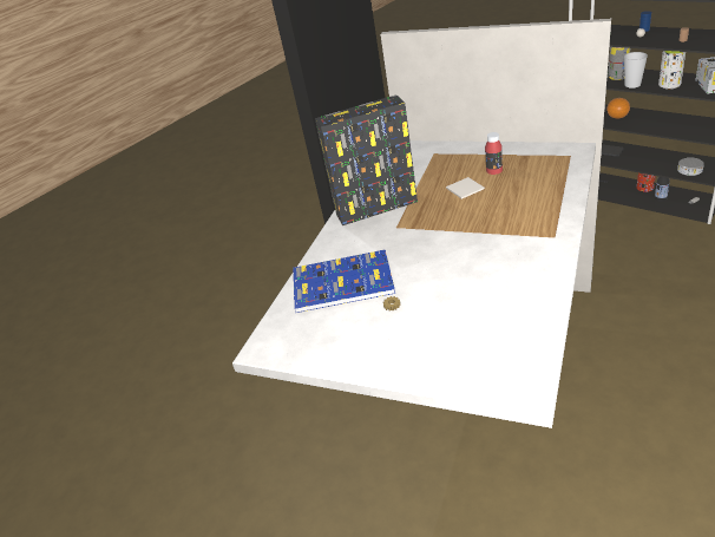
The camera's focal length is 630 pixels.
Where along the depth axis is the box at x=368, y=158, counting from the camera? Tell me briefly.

Around 1.50 m.

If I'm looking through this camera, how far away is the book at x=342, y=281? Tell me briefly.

It's roughly 1.39 m from the lens.

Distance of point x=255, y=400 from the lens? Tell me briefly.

Around 2.06 m.

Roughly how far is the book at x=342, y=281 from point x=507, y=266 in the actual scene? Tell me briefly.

About 0.36 m, straight-line.

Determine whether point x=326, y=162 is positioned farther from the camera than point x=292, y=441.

No

